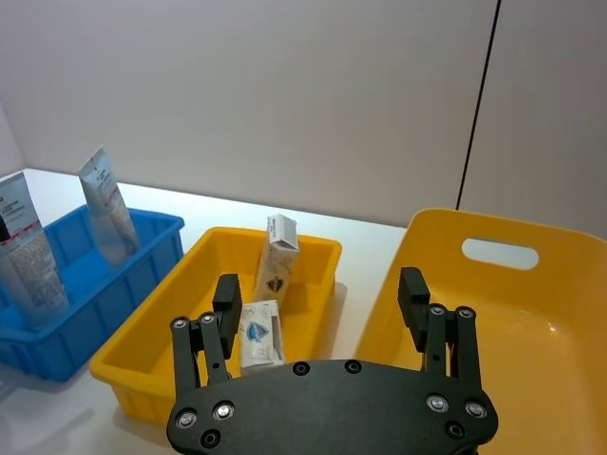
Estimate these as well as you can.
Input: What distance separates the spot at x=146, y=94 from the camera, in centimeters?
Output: 66.2
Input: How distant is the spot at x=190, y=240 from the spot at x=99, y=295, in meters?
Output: 0.212
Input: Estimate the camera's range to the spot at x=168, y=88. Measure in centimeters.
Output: 64.4
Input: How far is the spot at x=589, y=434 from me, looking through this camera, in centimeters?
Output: 32.7
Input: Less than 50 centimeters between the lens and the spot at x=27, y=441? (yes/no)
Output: Yes.
